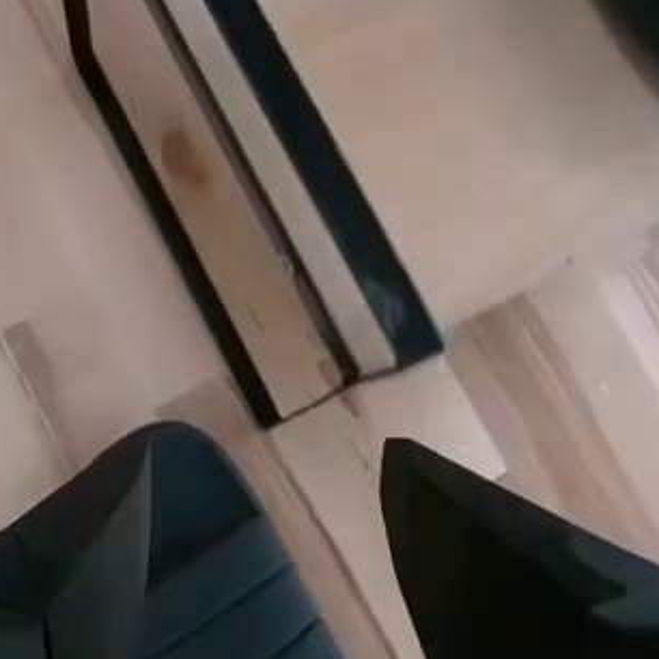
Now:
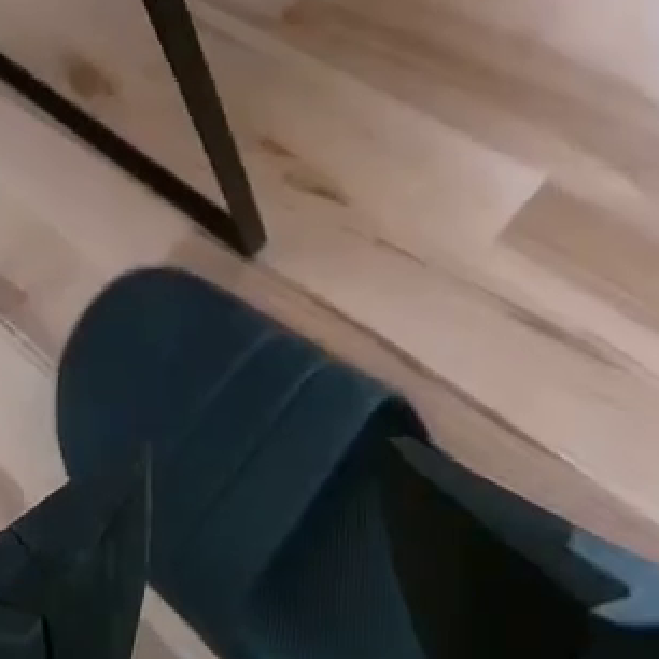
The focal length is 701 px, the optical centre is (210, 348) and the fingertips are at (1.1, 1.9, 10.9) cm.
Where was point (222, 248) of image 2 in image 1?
[243, 407]
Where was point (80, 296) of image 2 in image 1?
[101, 393]
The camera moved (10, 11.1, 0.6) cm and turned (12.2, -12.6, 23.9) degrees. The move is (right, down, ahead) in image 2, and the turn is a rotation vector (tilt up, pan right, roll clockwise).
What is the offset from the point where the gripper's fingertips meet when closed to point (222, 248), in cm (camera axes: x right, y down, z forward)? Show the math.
In image 1: (243, 407)
Lens distortion: small
With the camera's turn undone = (243, 407) rotated by (-12.2, 12.6, -23.9) degrees = (458, 510)
Parallax in y = 510 - 248 = 262 px
Pixels from centre = 510 - 348 = 162 px
Depth = (focal length * move down - pixels from centre * move ahead) / parallax = (701 * 11.1 - 162 * 0.6) / 262 = (7781.1 - 97.2) / 262 = 7683.9 / 262 = 29.3 cm
Right of the camera = (x - centre x) * depth / focal length = (222 - 210) * 29.3 / 701 = 0.5 cm
Down from the camera = (y - centre y) * depth / focal length = (248 - 348) * 29.3 / 701 = -4.2 cm
Offset = (right, down, depth) - fingertips = (0.5, -4.2, 29.3) - (1.1, 1.9, 10.9) = (-0.6, -6.1, 18.4) cm
Would closing now pinch that exact spot? no
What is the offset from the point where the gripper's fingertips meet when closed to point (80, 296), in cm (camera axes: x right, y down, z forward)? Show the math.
In image 1: (101, 393)
Lens distortion: small
With the camera's turn undone = (101, 393) rotated by (-12.2, 12.6, -23.9) degrees = (311, 553)
Parallax in y = 553 - 296 = 257 px
Pixels from centre = 553 - 348 = 205 px
Depth = (focal length * move down - pixels from centre * move ahead) / parallax = (701 * 11.1 - 205 * 0.6) / 257 = (7781.1 - 123) / 257 = 7658.1 / 257 = 29.8 cm
Right of the camera = (x - centre x) * depth / focal length = (80 - 210) * 29.8 / 701 = -5.5 cm
Down from the camera = (y - centre y) * depth / focal length = (296 - 348) * 29.8 / 701 = -2.2 cm
Offset = (right, down, depth) - fingertips = (-5.5, -2.2, 29.8) - (1.1, 1.9, 10.9) = (-6.6, -4.1, 18.9) cm
Would closing now pinch that exact spot? no
